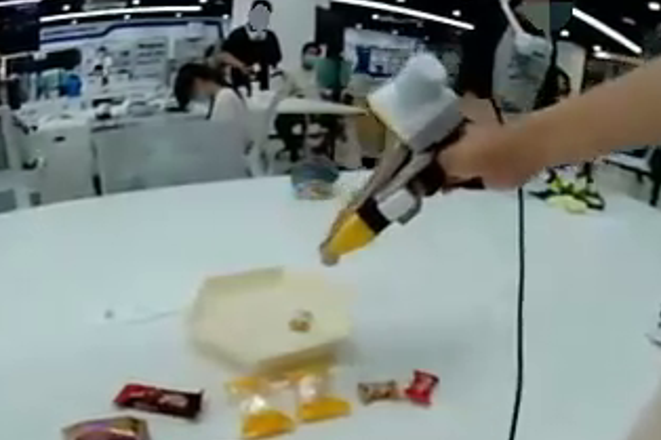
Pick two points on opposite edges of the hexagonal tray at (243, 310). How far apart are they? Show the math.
True size ≈ 19.8 cm
Edges: (190, 329), (349, 312)
Apparent size = √((349 − 190)² + (329 − 312)²) = 160 px
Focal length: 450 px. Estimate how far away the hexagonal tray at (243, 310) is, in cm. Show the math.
Depth = focal length × true size ÷ apparent size = 450 × 19.8 ÷ 160 = 55.7 cm
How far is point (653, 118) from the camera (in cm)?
28.5
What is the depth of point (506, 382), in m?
0.493
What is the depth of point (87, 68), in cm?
475.6
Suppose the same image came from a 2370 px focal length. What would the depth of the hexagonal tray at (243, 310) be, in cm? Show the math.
Depth = focal length × true size ÷ apparent size = 2370 × 19.8 ÷ 160 = 293.3 cm
